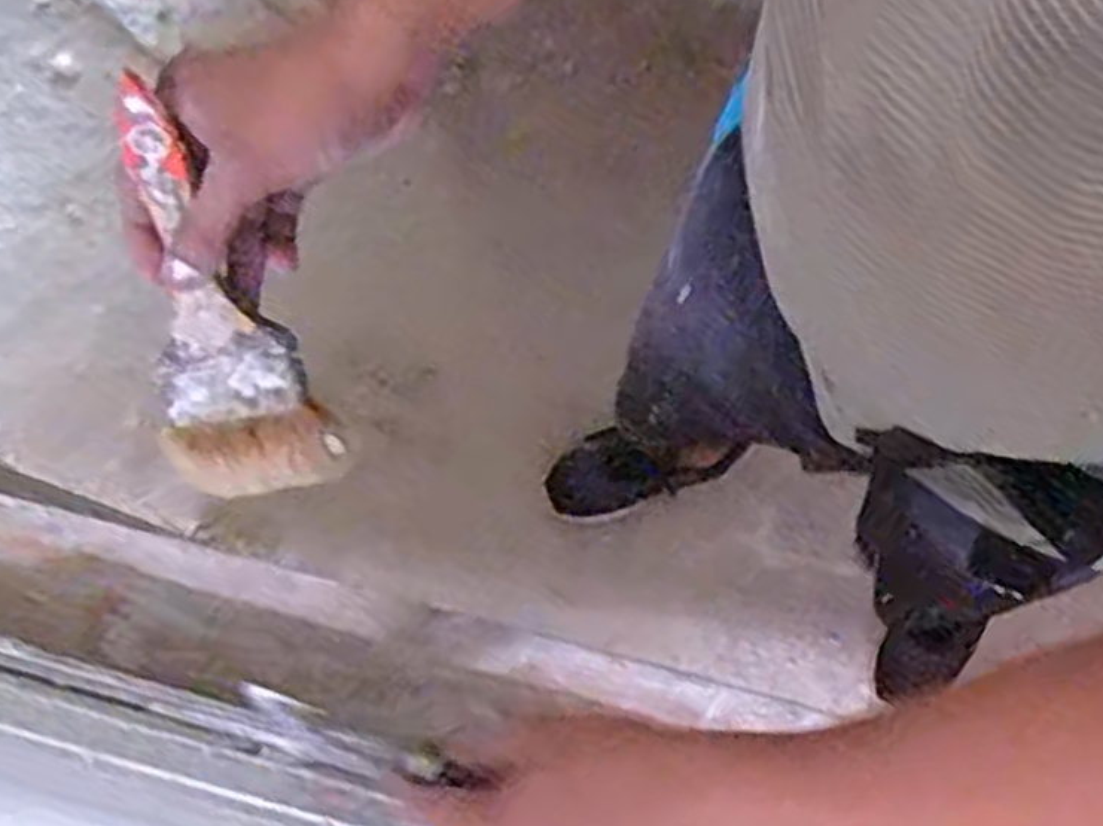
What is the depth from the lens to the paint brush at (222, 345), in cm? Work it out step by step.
Opposite edges: (121, 77), (323, 484)
True size across the view ≈ 20.3 cm
Size in the image = √((323 - 121)² + (484 - 77)²) = 454 px
Focal length ≈ 1120 px
Depth = focal length · true size / size in the image = 1120 · 20.3 / 454 = 50.1 cm
